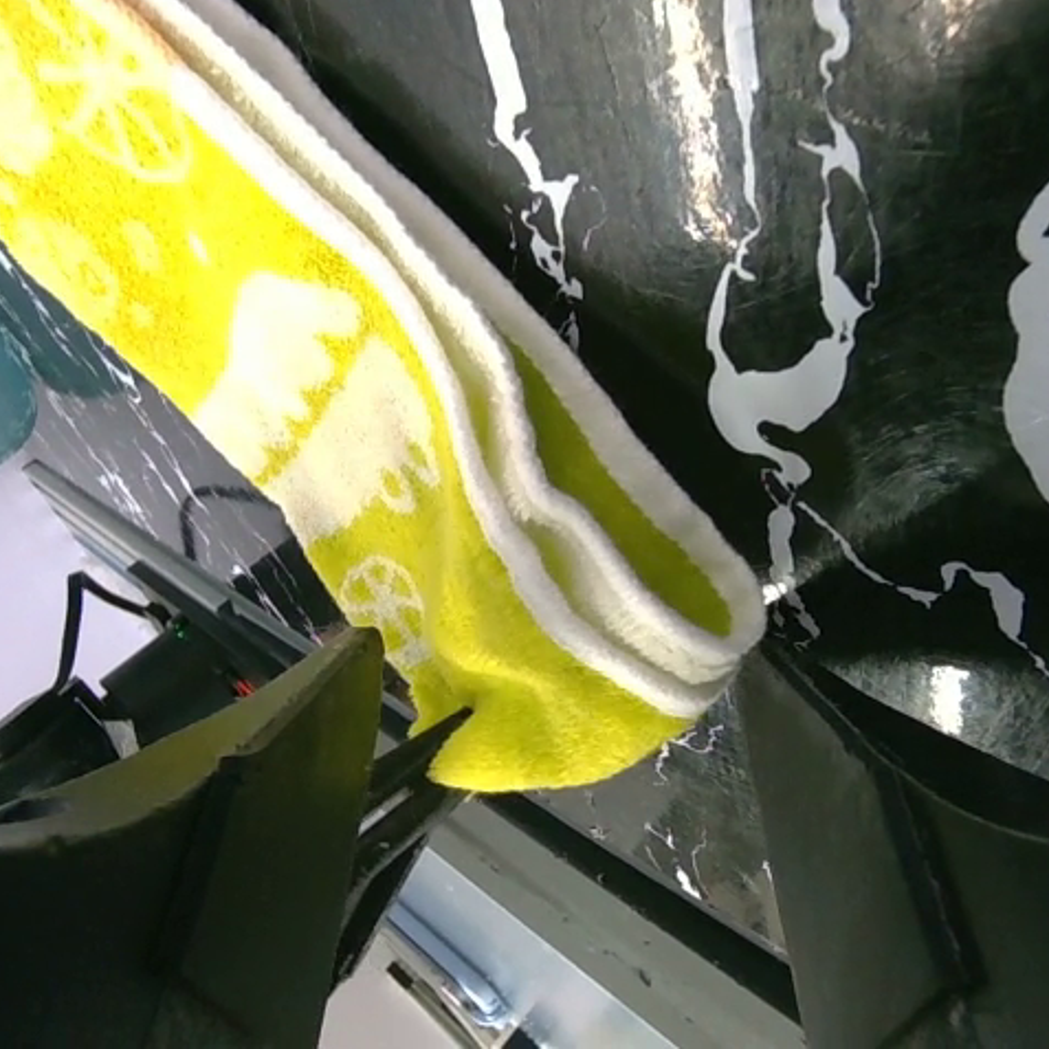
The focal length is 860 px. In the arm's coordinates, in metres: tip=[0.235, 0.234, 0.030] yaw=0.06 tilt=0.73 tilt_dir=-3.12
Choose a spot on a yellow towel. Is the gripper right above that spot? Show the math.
Yellow towel: at (462, 487)
Spot straight below the gripper: (557, 642)
Error right in the image ≈ -0.020 m
Error up in the image ≈ 0.025 m
Image right, in the arm's axes = (cos(yaw), sin(yaw)) = (cos(0.06), sin(0.06)) = (0.998, 0.060)
Image up, in the arm's axes = (-sin(yaw), cos(yaw)) = (-0.060, 0.998)
Move = error right × image right + error up × image up = -0.020 × (0.998, 0.060) + 0.025 × (-0.060, 0.998) = (-0.021, 0.024) m
New position = tip + move = (0.235, 0.234) + (-0.021, 0.024) = (0.214, 0.258) m
Length of the move = √((-0.021)² + 0.024²) = 0.032 m
Lined up (within 0.02 m)? 0.032 ≥ 0.02, so no
